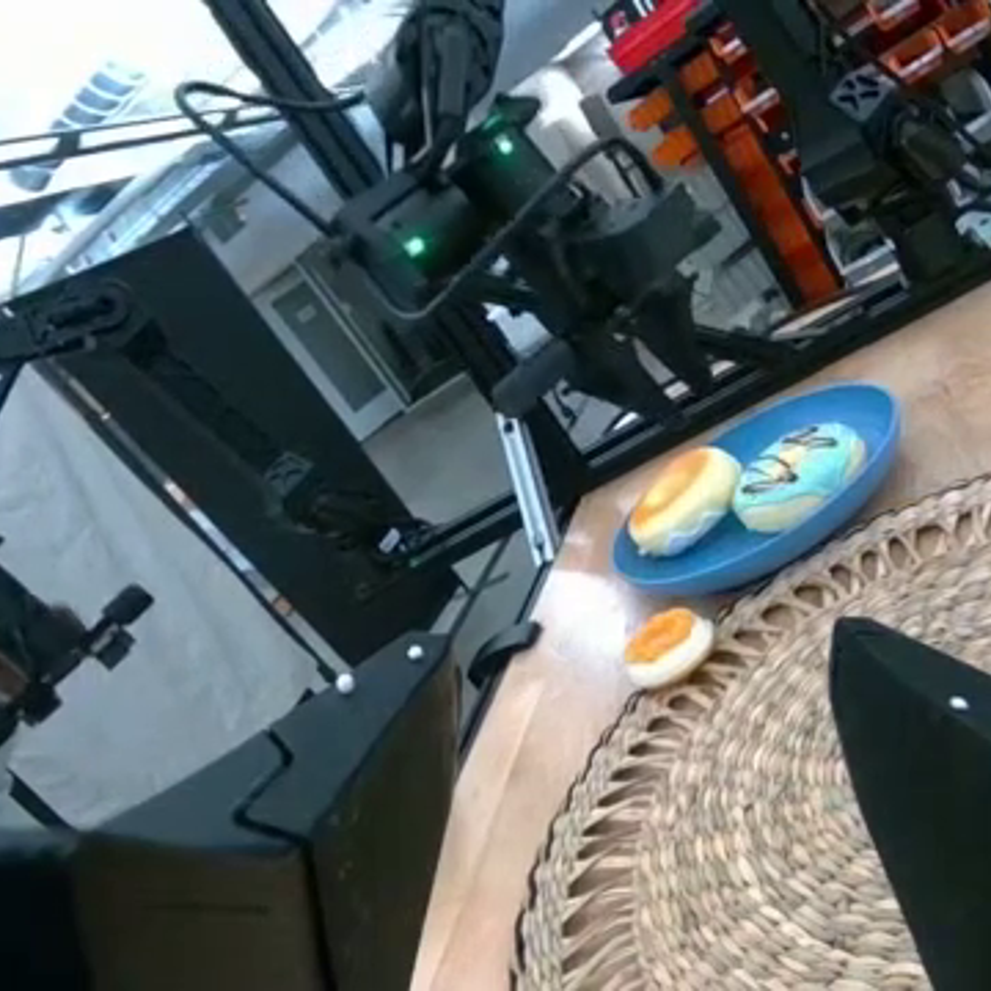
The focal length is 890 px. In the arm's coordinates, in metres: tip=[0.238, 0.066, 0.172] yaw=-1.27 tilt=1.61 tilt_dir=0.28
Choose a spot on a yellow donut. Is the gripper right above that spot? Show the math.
Yellow donut: at (684, 505)
Spot straight below the gripper: below the picture
Error right in the picture ≈ -0.015 m
Error up in the picture ≈ 0.417 m
Picture right, in the arm's axes = (cos(yaw), sin(yaw)) = (cos(-1.27), sin(-1.27)) = (0.296, -0.955)
Picture up, in the arm's axes = (-sin(yaw), cos(yaw)) = (0.955, 0.296)
Move = error right · picture right + error up · picture up = -0.015 · (0.296, -0.955) + 0.417 · (0.955, 0.296) = (0.394, 0.138) m
Goal = tip + move = (0.238, 0.066) + (0.394, 0.138) = (0.632, 0.204) m
Length of the move = √(0.394² + 0.138²) = 0.417 m
Lined up (within 0.02 m)? 0.417 ≥ 0.02, so no
